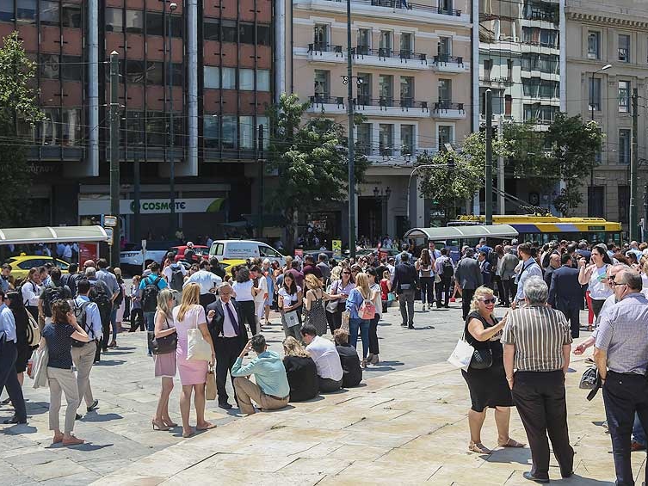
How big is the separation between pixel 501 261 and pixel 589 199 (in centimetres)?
4289

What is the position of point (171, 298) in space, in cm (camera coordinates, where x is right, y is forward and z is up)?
(-176, 1108, -65)

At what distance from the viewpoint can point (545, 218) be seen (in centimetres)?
4146

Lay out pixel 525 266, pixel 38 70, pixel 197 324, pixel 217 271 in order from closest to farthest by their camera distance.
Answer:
pixel 197 324, pixel 525 266, pixel 217 271, pixel 38 70

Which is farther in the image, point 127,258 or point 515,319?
point 127,258

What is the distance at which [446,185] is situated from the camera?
5149 centimetres

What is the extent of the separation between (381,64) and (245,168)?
966 centimetres

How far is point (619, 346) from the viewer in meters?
7.02

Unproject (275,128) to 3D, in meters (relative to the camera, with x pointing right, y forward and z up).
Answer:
(-2.40, 47.85, 5.71)

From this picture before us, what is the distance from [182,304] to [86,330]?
2684 mm

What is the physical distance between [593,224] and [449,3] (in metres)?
21.1

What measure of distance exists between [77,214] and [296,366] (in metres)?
39.1

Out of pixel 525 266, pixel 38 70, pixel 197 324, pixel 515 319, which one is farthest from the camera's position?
pixel 38 70

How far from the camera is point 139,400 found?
12925 millimetres

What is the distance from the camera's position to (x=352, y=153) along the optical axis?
3778 cm

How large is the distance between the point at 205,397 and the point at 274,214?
37.3m

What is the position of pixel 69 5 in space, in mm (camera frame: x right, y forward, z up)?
(-12060, 45422, 11245)

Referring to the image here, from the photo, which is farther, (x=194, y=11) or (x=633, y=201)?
(x=194, y=11)

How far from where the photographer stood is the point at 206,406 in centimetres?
1236

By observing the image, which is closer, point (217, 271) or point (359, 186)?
point (217, 271)

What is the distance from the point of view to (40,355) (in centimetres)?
1045

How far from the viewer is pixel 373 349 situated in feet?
49.8

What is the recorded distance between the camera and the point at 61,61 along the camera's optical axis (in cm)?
4517
